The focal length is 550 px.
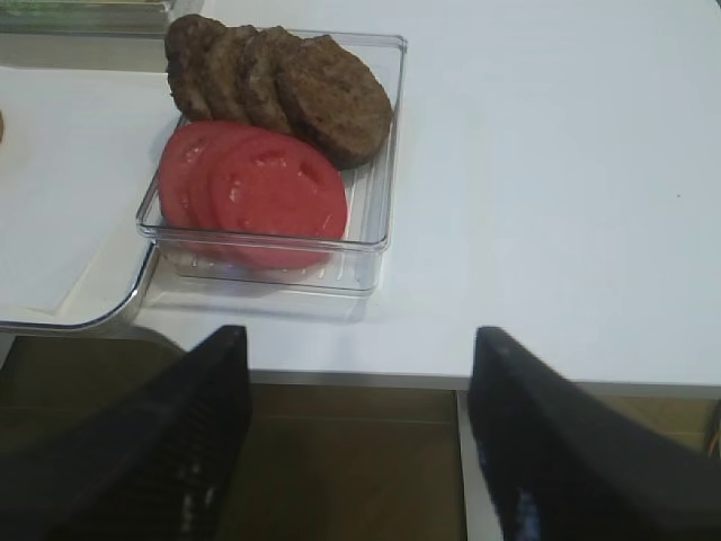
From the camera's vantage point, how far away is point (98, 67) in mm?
445

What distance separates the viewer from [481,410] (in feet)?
0.40

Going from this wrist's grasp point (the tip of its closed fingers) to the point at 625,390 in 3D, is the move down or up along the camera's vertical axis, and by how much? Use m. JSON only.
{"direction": "down", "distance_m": 0.049}

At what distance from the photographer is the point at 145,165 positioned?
37.8 cm

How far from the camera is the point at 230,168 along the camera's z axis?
31.0 cm

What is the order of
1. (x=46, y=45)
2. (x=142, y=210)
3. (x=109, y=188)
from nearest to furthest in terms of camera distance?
(x=142, y=210)
(x=109, y=188)
(x=46, y=45)

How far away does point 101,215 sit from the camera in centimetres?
35.1

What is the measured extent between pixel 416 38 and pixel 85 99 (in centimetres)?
27.5

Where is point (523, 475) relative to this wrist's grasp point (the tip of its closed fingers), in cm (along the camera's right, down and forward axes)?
(3.0, 1.6, -2.0)

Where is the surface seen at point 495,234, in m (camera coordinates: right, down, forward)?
(0.085, -0.012, 0.356)

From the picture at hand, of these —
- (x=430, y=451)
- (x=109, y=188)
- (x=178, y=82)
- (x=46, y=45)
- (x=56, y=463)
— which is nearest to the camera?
(x=56, y=463)

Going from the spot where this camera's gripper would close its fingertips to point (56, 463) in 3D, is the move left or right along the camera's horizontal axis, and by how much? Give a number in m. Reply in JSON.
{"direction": "left", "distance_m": 0.036}

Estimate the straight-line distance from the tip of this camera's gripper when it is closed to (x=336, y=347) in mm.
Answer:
184

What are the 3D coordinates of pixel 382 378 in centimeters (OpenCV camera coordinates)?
(1.0, 6.7, 29.6)

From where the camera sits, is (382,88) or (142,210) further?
(382,88)

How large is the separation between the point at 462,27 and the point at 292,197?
280 mm

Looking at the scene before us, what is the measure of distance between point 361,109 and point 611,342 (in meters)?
0.21

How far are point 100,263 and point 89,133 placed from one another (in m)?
0.12

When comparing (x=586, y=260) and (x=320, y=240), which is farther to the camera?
(x=586, y=260)

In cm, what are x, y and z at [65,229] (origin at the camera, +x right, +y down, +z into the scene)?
(-18.4, -1.5, 34.3)

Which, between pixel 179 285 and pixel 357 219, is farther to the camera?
pixel 357 219

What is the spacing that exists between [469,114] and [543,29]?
0.479 feet

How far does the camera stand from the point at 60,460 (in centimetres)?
6.7

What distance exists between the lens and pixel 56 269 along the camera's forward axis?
32.5cm

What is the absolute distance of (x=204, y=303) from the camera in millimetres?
316

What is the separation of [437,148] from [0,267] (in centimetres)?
29.1

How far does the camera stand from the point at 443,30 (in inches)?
19.53
